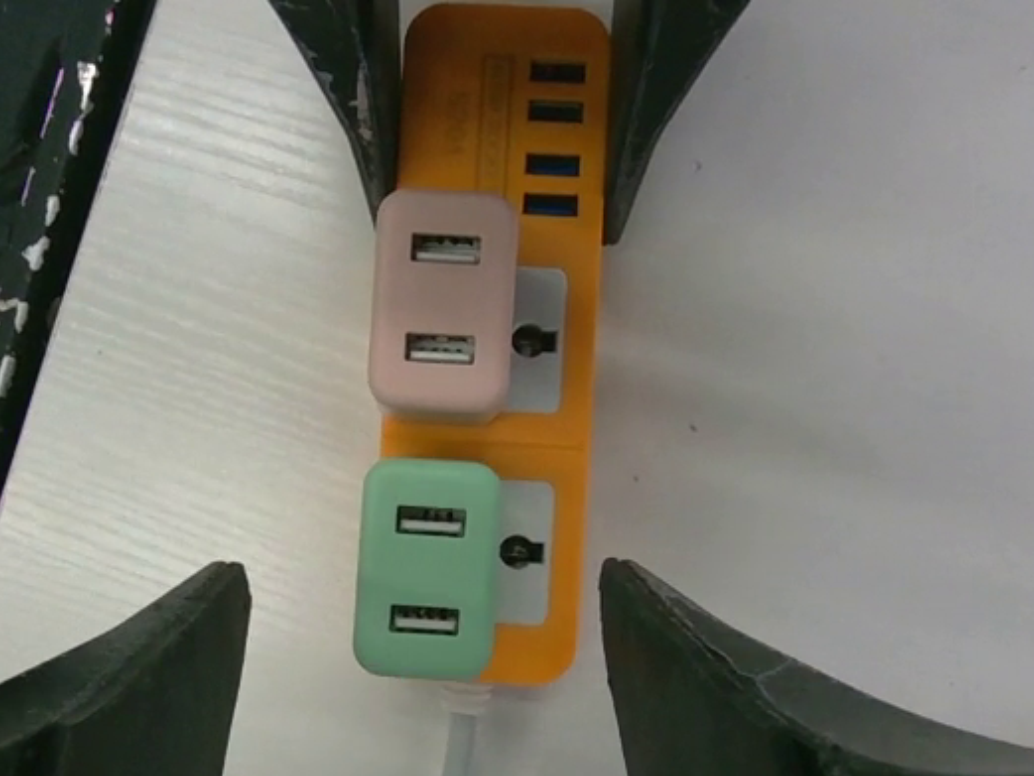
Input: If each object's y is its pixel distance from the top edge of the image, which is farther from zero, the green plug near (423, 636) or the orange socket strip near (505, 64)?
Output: The green plug
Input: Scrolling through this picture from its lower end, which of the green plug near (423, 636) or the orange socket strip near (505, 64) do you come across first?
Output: The green plug
